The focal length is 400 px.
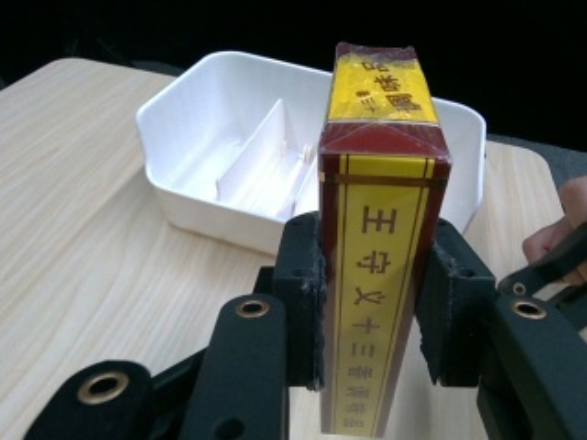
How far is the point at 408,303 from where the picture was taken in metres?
0.09

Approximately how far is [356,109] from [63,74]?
0.52 m

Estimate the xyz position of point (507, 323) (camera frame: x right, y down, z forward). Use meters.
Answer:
(0.036, 0.017, 0.064)

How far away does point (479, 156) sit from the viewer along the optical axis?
261 millimetres

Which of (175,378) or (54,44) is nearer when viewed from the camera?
(175,378)

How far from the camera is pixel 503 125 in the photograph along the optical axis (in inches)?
54.13

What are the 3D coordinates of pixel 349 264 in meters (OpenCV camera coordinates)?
(0.012, 0.010, 0.086)

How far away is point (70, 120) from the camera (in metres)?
0.43

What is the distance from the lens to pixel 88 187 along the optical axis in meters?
0.36

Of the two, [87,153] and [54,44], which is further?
[54,44]

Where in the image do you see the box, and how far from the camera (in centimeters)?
[378,248], 8.2 centimeters

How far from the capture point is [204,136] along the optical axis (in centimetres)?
36.4

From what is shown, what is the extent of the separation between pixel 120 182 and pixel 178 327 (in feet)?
0.53

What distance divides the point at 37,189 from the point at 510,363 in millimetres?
389

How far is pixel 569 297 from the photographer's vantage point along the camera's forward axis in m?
0.16

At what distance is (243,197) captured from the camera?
32.2cm

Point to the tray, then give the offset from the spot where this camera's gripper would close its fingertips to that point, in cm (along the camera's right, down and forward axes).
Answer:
(219, 138), offset (-9.0, -8.5, 27.3)
